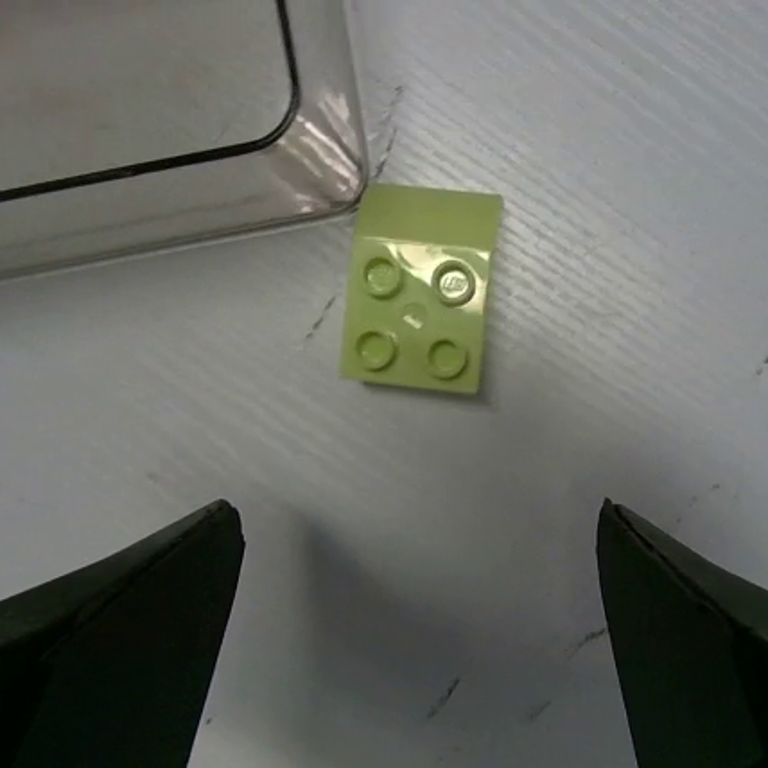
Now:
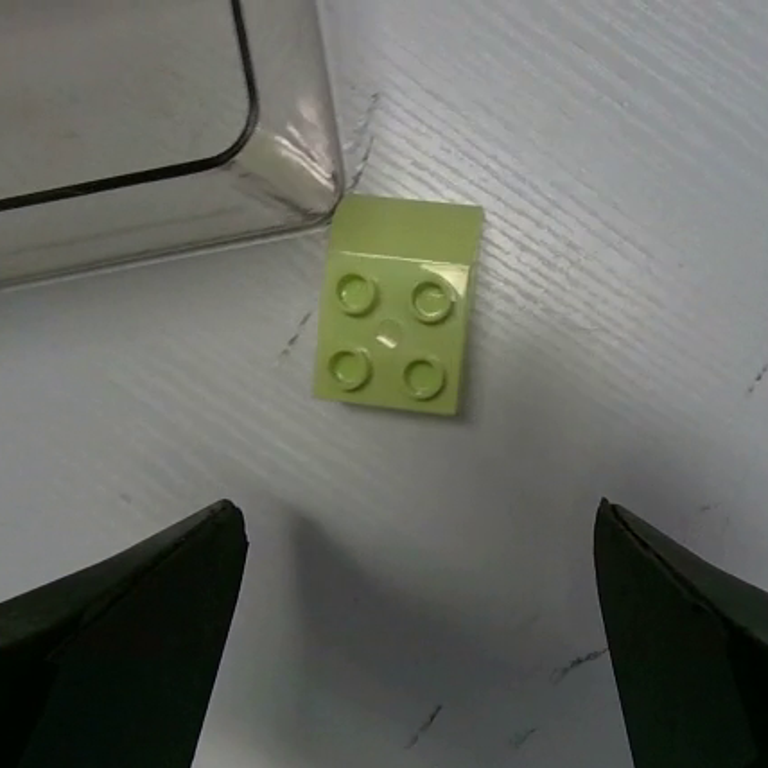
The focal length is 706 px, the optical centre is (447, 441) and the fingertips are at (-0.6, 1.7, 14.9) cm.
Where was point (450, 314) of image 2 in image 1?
[472, 297]
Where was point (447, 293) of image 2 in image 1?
[470, 276]
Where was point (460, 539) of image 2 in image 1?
[476, 518]
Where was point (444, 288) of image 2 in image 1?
[466, 271]
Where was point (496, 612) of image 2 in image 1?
[508, 592]
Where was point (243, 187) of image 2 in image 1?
[278, 172]
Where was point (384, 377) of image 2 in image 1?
[409, 357]
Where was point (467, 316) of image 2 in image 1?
[487, 300]
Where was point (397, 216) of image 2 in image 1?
[421, 203]
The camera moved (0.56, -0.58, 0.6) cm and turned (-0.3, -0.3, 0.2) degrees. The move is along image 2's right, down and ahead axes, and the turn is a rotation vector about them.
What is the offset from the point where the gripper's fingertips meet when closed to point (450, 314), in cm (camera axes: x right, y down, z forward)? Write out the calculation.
Same point in image 1: (472, 297)
Lens distortion: small
With the camera's turn undone = (472, 297) rotated by (0.3, 0.3, -0.2) degrees = (475, 293)
Shift in x = 475 - 450 = 25 px
Pixels from centre = 475 - 447 = 28 px
Depth = (focal length * move right - pixels from centre * move ahead) / shift = (706 * 0.56 - 28 * 0.6) / 25 = (395.36 - 16.8) / 25 = 378.56 / 25 = 15.1 cm
Right of the camera = (x - centre x) * depth / focal length = (450 - 447) * 15.1 / 706 = 0.1 cm
Down from the camera = (y - centre y) * depth / focal length = (314 - 441) * 15.1 / 706 = -2.7 cm
From the fingertips = (right, down, depth) - fingertips = (0.1, -2.7, 15.1) - (-0.6, 1.7, 14.9) = (0.7, -4.4, 0.2) cm
Would the fingertips close on that exact spot? no
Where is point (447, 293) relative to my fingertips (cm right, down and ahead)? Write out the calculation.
Same point in image 1: (470, 276)
Lens distortion: small
With the camera's turn undone = (470, 276) rotated by (0.3, 0.3, -0.2) degrees = (473, 272)
Shift in x = 473 - 447 = 26 px
Pixels from centre = 473 - 447 = 26 px
Depth = (focal length * move right - pixels from centre * move ahead) / shift = (706 * 0.56 - 26 * 0.6) / 26 = (395.36 - 15.6) / 26 = 379.76 / 26 = 14.6 cm
Right of the camera = (x - centre x) * depth / focal length = (447 - 447) * 14.6 / 706 = 0.0 cm
Down from the camera = (y - centre y) * depth / focal length = (293 - 441) * 14.6 / 706 = -3.1 cm
From the fingertips = (right, down, depth) - fingertips = (0.0, -3.1, 14.6) - (-0.6, 1.7, 14.9) = (0.6, -4.8, -0.3) cm
Would the fingertips close on that exact spot? no
